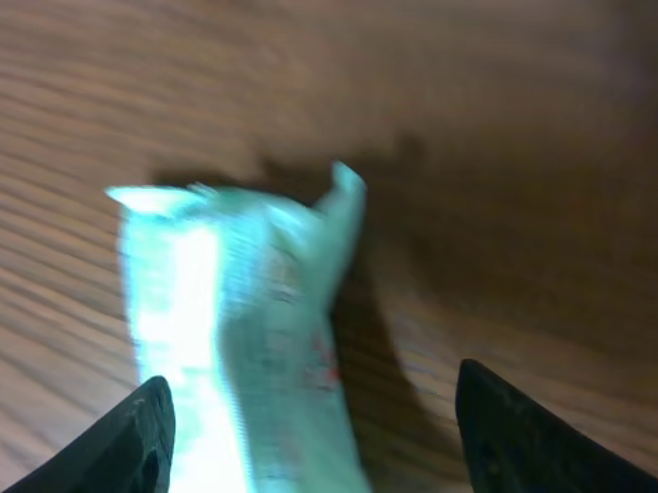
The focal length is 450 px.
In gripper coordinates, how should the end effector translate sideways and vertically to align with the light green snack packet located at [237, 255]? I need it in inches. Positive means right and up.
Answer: [-0.7, 0.8]
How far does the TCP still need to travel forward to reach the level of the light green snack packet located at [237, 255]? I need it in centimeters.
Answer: 3.2
